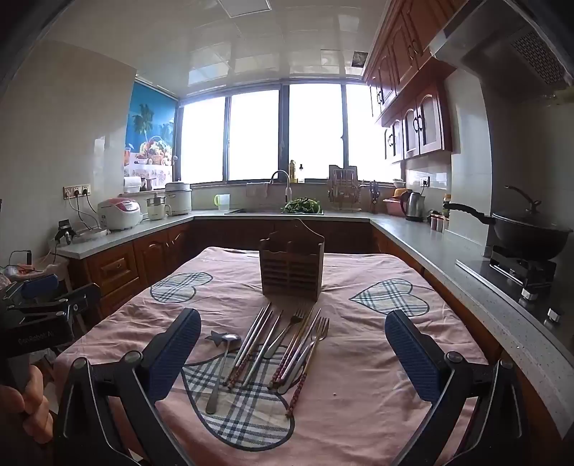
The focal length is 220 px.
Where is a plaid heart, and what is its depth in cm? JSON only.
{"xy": [385, 296], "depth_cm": 50.7}
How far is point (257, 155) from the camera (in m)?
2.277
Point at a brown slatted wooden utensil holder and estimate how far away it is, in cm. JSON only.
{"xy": [291, 253], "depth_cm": 50.4}
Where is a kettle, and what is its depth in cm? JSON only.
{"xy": [411, 201], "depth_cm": 148.6}
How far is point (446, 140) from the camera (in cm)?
82.0
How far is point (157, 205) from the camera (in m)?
1.536
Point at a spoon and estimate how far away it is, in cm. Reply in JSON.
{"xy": [230, 338], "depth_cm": 36.3}
